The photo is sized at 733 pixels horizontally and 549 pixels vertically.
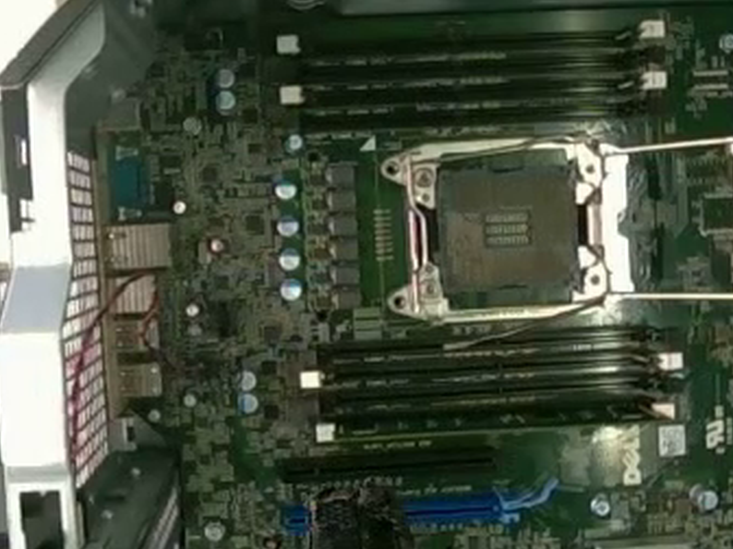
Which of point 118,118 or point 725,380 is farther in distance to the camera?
point 725,380

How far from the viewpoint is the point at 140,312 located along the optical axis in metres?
0.328

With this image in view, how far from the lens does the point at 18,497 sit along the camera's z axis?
0.674 feet

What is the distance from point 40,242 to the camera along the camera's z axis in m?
0.217

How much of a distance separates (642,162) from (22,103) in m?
0.253

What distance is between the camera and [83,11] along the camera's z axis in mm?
215

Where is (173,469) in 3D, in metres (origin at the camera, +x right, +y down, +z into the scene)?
(-0.079, 0.079, 0.346)

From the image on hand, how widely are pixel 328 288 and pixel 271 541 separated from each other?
0.108m

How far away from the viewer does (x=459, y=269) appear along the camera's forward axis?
0.362 meters

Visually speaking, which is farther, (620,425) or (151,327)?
(620,425)

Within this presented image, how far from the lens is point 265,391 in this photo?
35.8 cm

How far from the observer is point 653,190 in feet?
1.206

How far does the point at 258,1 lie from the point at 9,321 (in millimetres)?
169

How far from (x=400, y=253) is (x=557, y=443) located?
105 millimetres

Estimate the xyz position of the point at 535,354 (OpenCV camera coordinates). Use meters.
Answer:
(0.071, 0.033, 0.366)

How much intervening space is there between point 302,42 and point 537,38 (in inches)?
3.86

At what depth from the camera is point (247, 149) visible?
35.3 cm

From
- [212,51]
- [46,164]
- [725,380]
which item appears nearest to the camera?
[46,164]

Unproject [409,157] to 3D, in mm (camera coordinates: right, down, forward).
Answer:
(17, -48, 358)

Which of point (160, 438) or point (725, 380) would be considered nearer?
point (160, 438)

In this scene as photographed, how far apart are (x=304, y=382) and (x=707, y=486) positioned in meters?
0.182

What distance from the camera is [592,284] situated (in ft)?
1.191

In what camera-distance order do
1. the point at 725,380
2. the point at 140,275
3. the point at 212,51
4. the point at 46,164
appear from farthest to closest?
the point at 725,380, the point at 212,51, the point at 140,275, the point at 46,164
